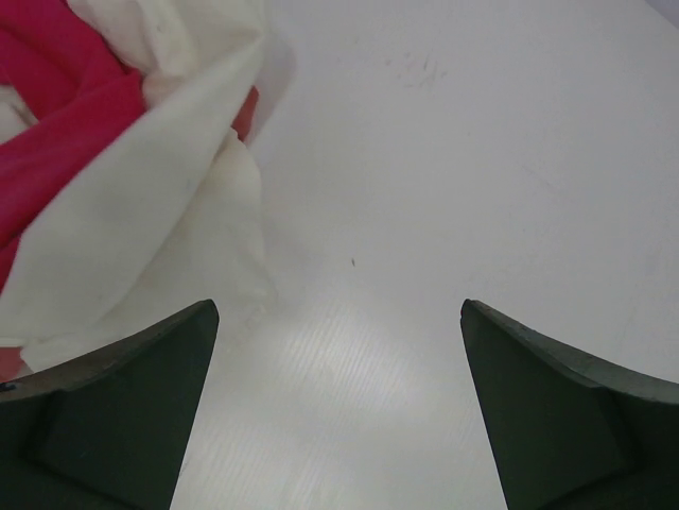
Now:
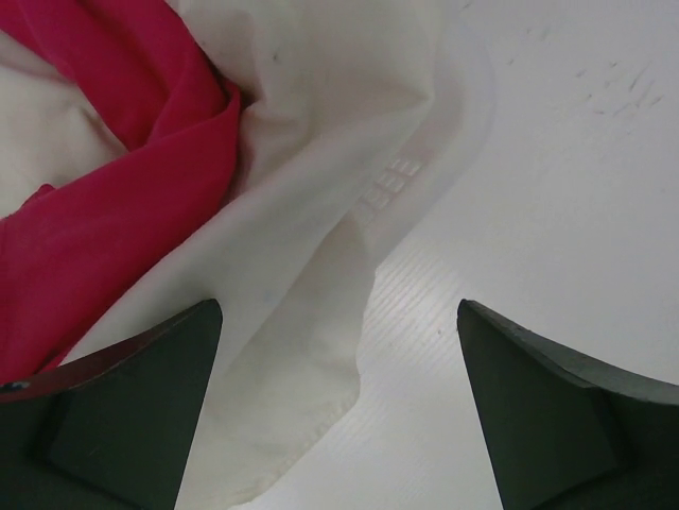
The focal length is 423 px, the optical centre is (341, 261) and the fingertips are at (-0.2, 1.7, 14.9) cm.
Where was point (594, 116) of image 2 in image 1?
[406, 89]
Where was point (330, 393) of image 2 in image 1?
[251, 287]
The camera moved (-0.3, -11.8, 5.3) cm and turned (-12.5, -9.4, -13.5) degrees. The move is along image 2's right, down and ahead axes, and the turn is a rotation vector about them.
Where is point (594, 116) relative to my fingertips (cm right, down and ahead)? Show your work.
Same point in image 1: (406, 89)
Lens distortion: small
With the camera's turn undone = (406, 89) rotated by (12.5, 9.4, 13.5) degrees = (551, -9)
Disparity in y = -9 - 116 = -125 px
Pixels from centre = -9 - 261 = -270 px
Depth = (focal length * move down - pixels from centre * move ahead) / disparity = (423 * (-11.8) - (-270) * 5.3) / (-125) = (-4991.4 - (-1431)) / (-125) = -3560.4 / (-125) = 28.5 cm
Right of the camera ~ 17.3 cm
Down from the camera ~ -9.9 cm
Offset = (right, down, depth) - fingertips = (17.3, -9.9, 28.5) - (-0.2, 1.7, 14.9) = (17.5, -11.6, 13.6) cm
Would the fingertips close on that exact spot? no
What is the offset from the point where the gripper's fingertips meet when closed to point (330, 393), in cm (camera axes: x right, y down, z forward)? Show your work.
Same point in image 1: (251, 287)
Lens distortion: small
With the camera's turn undone = (251, 287) rotated by (12.5, 9.4, 13.5) degrees = (328, 182)
Disparity in y = 182 - 393 = -211 px
Pixels from centre = 182 - 261 = -79 px
Depth = (focal length * move down - pixels from centre * move ahead) / disparity = (423 * (-11.8) - (-79) * 5.3) / (-211) = (-4991.4 - (-418.7)) / (-211) = -4572.7 / (-211) = 21.7 cm
Right of the camera = (x - centre x) * depth / focal length = (330 - 341) * 21.7 / 423 = -0.6 cm
Down from the camera = (y - centre y) * depth / focal length = (393 - 261) * 21.7 / 423 = 6.8 cm
Offset = (right, down, depth) - fingertips = (-0.6, 6.8, 21.7) - (-0.2, 1.7, 14.9) = (-0.4, 5.1, 6.8) cm
Would the fingertips close on that exact spot? no
